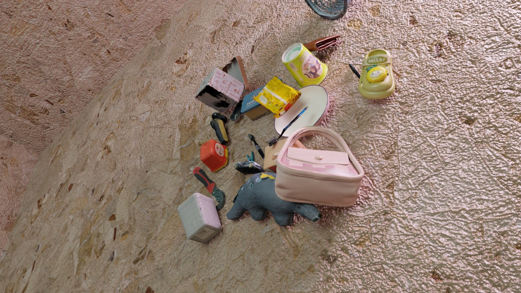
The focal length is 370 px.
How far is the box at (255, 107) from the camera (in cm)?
127.8
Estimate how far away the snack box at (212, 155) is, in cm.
127.9
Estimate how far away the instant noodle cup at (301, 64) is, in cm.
118.3
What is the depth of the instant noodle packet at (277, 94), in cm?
115.9
